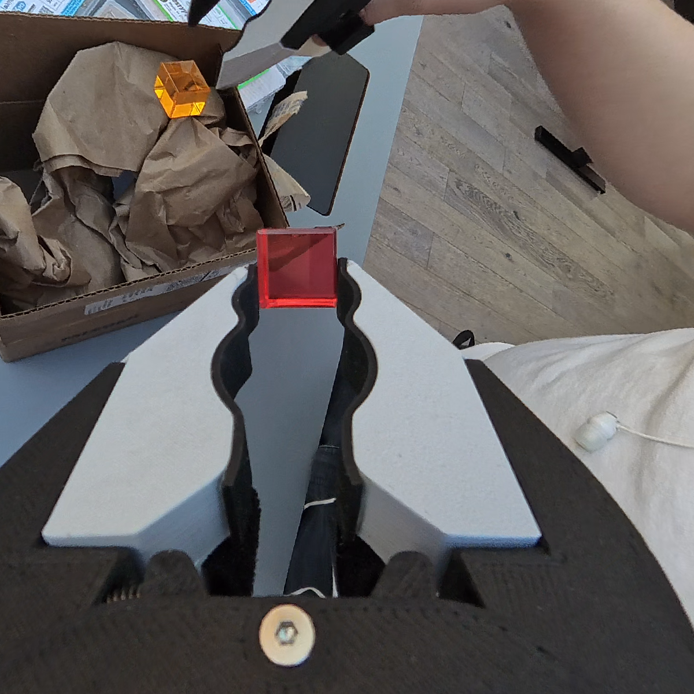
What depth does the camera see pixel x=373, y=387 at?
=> approximately 90 mm
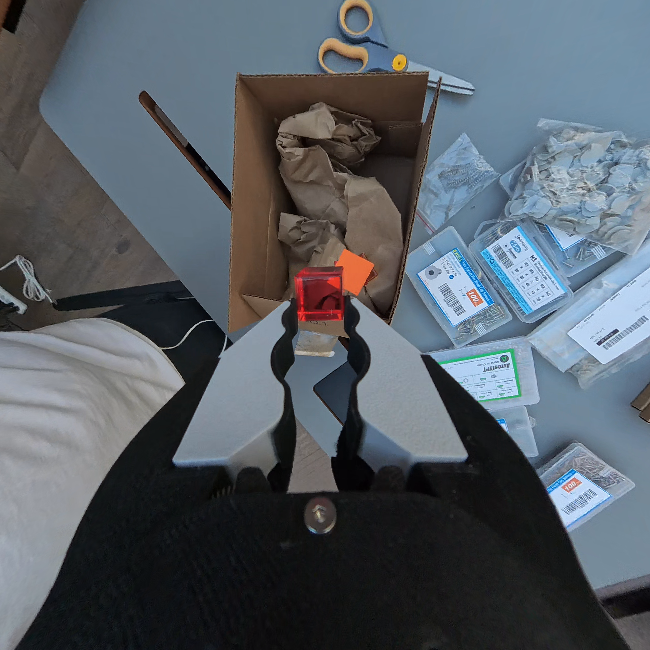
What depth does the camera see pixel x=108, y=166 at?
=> approximately 471 mm
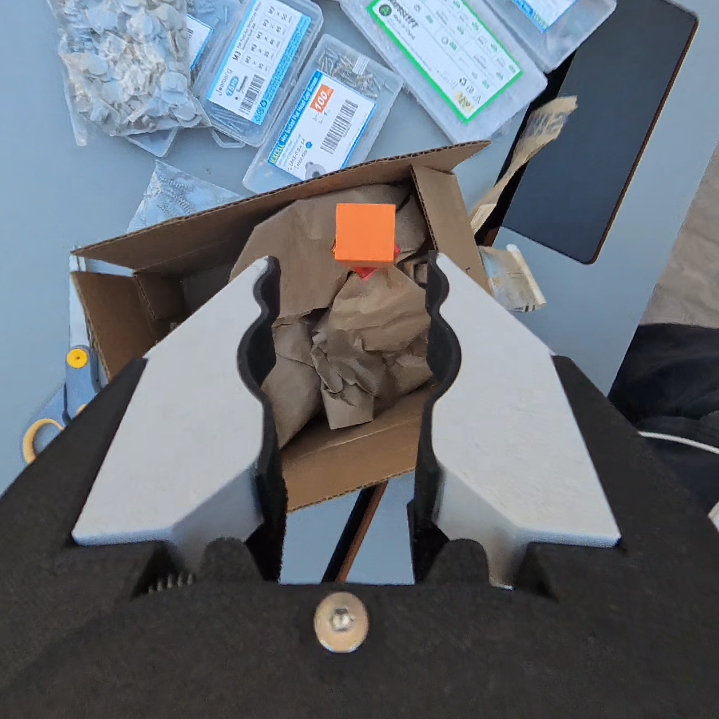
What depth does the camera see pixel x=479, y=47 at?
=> approximately 368 mm
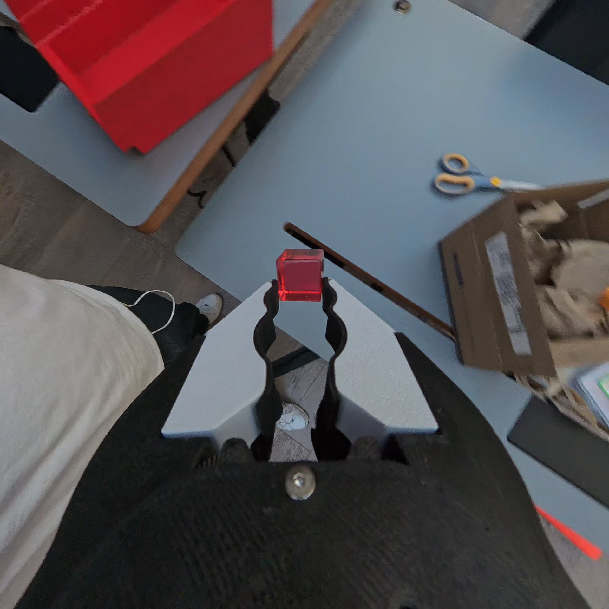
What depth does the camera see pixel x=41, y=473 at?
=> approximately 224 mm
